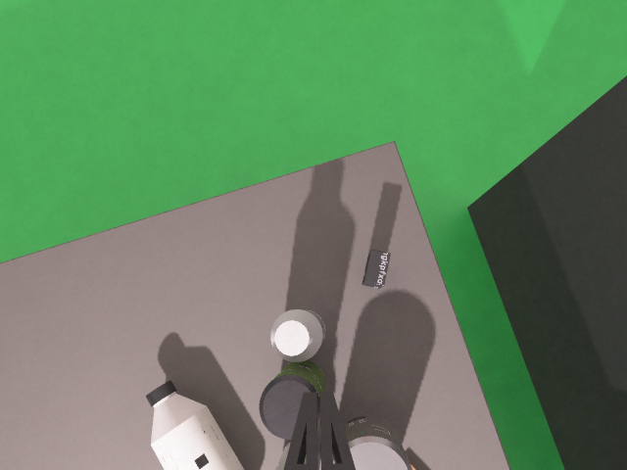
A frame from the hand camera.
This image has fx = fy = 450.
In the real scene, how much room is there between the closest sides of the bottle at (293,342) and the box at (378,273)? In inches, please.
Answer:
2.4
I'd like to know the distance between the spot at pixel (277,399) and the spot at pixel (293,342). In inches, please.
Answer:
2.0
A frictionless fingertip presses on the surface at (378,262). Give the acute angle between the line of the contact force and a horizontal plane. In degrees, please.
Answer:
90
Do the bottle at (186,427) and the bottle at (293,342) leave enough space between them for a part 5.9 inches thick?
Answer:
No.
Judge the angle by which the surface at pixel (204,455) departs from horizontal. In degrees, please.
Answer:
33
